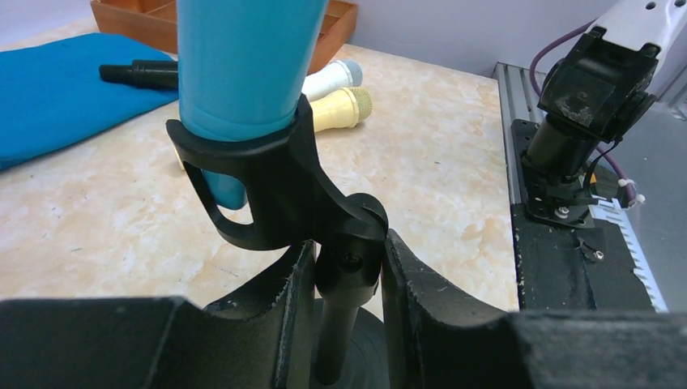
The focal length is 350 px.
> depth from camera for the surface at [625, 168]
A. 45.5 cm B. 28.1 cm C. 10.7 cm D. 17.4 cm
A
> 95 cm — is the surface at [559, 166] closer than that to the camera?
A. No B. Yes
B
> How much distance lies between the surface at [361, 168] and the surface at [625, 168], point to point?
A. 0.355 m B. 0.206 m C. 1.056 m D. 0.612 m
A
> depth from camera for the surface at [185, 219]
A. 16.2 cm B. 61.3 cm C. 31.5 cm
C
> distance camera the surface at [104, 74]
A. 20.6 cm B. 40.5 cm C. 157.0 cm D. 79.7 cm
B
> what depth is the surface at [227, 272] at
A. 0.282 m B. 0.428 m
A
